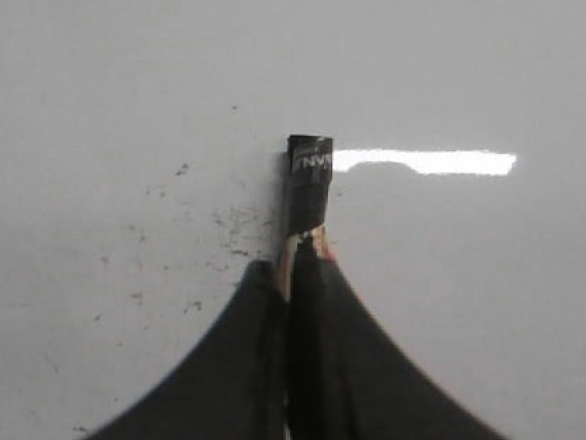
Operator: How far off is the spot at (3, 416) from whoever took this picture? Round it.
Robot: about 14in
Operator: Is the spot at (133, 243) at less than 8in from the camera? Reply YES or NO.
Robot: NO
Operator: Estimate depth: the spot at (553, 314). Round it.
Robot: about 14in
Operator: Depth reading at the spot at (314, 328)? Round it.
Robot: about 4in
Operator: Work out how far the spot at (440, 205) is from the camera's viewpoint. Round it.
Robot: about 14in
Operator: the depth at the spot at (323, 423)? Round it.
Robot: about 3in
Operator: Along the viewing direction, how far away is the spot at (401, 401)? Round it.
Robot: about 3in
